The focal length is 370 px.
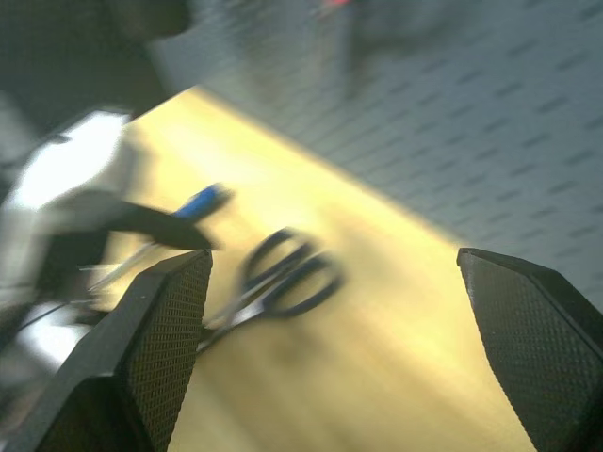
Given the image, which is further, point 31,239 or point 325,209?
point 325,209

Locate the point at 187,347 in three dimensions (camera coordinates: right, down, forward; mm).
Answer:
(-25, 28, 84)

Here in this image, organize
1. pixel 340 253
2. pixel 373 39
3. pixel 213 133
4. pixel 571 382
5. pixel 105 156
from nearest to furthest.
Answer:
pixel 571 382, pixel 105 156, pixel 373 39, pixel 340 253, pixel 213 133

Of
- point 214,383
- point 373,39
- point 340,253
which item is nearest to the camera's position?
point 373,39

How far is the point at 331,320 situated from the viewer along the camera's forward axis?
30.2 centimetres

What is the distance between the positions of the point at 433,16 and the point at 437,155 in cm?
9.4

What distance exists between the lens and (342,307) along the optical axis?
307mm

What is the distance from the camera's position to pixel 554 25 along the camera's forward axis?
16.9 cm

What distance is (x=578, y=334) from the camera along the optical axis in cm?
6.2

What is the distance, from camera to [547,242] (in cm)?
24.6

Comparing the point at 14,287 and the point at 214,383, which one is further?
the point at 214,383

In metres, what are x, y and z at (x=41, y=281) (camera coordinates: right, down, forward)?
(-0.128, 0.027, 0.184)

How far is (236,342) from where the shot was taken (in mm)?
303

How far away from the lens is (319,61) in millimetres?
298

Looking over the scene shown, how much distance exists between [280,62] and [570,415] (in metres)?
0.340

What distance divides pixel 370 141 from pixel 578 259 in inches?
6.63

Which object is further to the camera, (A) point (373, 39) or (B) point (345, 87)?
(B) point (345, 87)

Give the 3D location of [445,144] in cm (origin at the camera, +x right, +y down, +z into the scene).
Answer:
(10.2, -5.7, 25.7)

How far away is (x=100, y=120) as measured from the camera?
171 millimetres

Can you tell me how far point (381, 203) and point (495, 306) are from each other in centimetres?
27.7

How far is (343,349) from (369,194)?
0.495 ft

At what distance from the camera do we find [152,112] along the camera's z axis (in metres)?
0.538

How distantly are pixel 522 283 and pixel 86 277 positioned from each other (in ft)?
0.670
